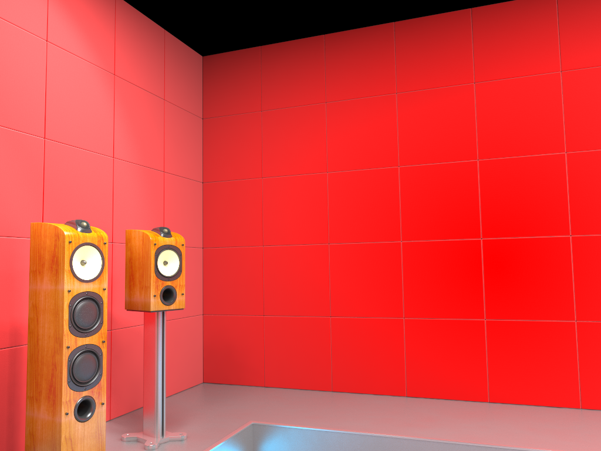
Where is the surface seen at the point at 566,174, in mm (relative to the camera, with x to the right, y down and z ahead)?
(1591, -307, 3111)

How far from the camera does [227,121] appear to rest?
395 centimetres

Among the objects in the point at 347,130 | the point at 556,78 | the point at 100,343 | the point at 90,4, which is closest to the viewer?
the point at 100,343

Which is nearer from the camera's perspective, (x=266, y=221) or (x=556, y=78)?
(x=556, y=78)

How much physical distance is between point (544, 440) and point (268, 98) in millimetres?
2763

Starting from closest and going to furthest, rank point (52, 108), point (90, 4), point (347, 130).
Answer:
point (52, 108) < point (90, 4) < point (347, 130)

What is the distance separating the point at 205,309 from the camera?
391 centimetres

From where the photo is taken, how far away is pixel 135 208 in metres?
3.22

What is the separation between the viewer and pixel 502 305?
3.18 m

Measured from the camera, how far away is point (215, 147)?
3970 millimetres

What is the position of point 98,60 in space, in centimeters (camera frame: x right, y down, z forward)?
(-115, -94, 297)

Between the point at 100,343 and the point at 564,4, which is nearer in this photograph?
the point at 100,343

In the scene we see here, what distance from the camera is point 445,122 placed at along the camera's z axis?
133 inches

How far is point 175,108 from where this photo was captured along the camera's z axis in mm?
3679

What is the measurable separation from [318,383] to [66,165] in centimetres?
211

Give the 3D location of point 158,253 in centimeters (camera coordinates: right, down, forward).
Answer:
(-70, 14, 255)

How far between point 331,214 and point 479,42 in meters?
1.47

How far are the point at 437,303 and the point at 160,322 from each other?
5.69 ft

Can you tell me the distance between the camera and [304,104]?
12.3ft

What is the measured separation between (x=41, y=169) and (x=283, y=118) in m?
1.75

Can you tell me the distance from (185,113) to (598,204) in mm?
2779

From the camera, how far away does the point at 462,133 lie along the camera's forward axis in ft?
11.0
